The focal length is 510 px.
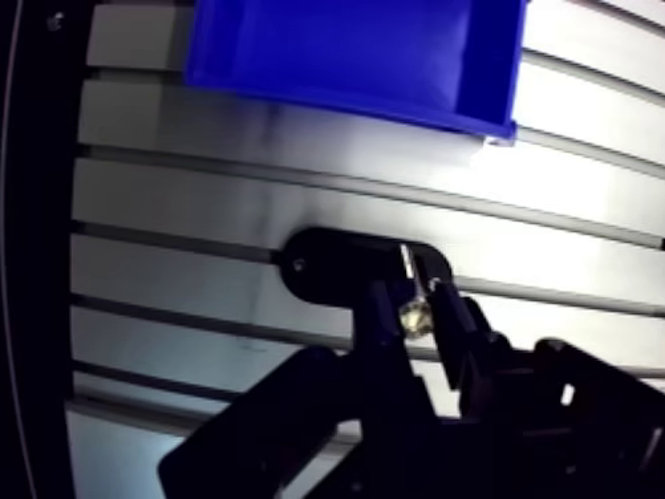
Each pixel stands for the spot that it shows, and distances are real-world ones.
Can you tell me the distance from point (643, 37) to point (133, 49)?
0.336 metres

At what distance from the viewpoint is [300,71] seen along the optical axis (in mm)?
283

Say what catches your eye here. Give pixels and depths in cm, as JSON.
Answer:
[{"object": "black oval fixture plate", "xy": [348, 264], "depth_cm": 29.4}]

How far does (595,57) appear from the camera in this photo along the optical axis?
0.932ft

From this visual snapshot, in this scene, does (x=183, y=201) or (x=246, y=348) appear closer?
(x=183, y=201)

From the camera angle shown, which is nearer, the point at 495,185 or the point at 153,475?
the point at 495,185

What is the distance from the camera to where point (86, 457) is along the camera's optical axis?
32.0 cm

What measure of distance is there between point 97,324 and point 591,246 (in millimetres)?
335

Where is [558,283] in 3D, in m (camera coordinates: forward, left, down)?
(0.315, -0.150, 0.022)

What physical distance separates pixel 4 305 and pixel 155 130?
17.2 cm

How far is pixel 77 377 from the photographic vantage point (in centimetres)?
32.3

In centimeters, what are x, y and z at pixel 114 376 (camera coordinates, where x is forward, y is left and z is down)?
(32.5, 15.1, 8.8)

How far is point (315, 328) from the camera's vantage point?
317mm

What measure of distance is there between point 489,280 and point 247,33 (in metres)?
0.212

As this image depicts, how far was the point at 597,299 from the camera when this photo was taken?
0.324m

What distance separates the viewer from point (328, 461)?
324 millimetres

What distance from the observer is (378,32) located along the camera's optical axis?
280mm
